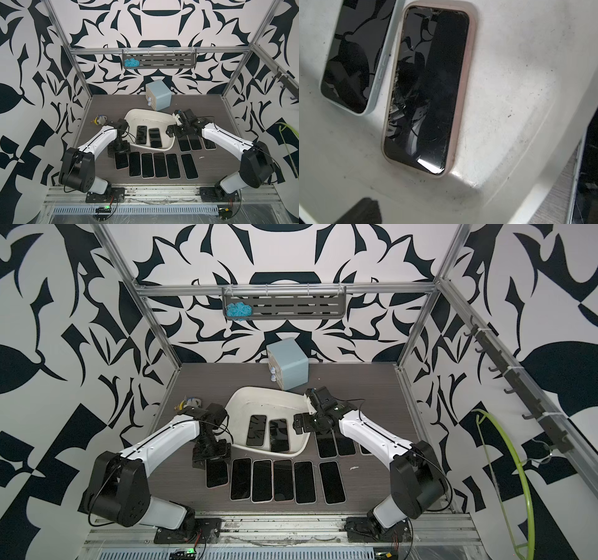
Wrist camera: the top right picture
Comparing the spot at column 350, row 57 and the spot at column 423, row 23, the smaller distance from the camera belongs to the spot at column 423, row 23.
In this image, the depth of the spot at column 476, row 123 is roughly 220 mm.
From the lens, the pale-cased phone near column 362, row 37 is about 261 mm away.
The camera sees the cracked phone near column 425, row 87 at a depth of 230 mm.
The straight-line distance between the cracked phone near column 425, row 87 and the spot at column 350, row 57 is 100 mm.
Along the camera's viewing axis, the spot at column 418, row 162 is 242 mm out.
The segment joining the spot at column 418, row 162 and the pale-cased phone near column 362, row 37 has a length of 136 mm.
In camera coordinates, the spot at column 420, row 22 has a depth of 227 mm.
